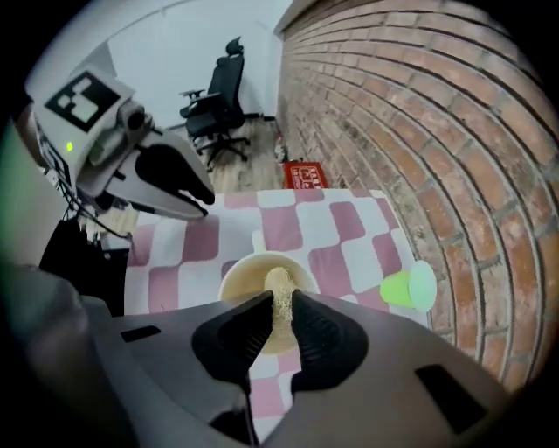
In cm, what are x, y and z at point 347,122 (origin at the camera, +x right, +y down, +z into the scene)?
(24.8, -39.8, 39.8)

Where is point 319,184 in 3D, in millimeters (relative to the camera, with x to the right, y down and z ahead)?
(174, -198, 594)

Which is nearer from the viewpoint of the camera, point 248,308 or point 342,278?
point 248,308

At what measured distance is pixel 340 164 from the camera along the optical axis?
0.500 metres

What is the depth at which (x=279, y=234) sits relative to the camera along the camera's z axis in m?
0.223

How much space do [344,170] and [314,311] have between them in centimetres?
54.3

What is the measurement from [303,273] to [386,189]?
352 mm

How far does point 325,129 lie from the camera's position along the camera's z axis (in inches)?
22.12

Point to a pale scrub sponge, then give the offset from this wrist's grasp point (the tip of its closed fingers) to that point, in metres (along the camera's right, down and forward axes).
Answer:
(278, 283), offset (0.003, -0.002, 0.006)

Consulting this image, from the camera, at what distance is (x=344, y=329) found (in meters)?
0.047

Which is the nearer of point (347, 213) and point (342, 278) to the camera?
point (342, 278)

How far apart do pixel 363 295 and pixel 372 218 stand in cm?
16.5

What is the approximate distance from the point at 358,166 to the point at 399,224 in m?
0.243

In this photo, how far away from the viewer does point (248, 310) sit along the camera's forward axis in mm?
72

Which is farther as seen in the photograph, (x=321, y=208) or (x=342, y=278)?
(x=321, y=208)

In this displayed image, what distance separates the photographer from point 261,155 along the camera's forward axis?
1495 millimetres

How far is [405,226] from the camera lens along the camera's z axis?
253 millimetres

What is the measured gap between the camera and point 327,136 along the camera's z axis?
1.836ft
